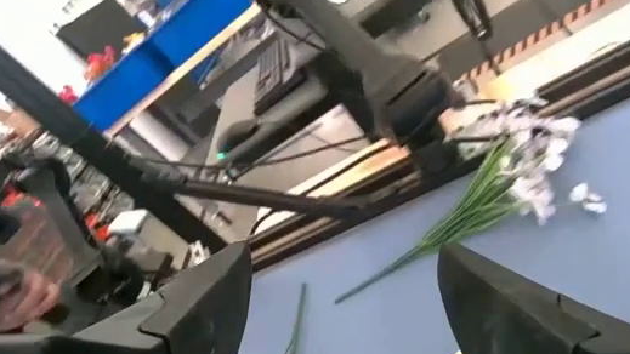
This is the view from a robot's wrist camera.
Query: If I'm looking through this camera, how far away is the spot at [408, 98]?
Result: The camera is 0.453 m from the spot at [408, 98].
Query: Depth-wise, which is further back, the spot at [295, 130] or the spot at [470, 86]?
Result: I think the spot at [295, 130].
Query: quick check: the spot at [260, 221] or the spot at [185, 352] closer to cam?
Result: Should be the spot at [185, 352].
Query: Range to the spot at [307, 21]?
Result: Maybe 0.515 m.
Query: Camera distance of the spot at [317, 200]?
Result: About 0.554 m from the camera.
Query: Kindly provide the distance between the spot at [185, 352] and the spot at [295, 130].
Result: Approximately 0.831 m.
